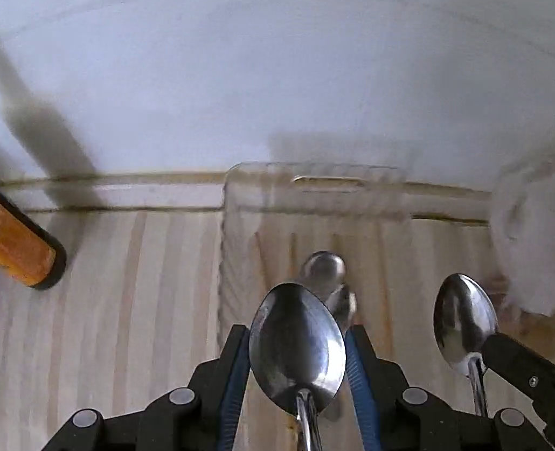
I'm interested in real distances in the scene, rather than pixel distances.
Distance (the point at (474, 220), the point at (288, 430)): 301 millimeters.
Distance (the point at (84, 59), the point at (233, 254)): 217 millimeters.
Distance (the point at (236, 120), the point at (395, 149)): 134 millimeters.
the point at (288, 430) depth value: 243 millimeters.
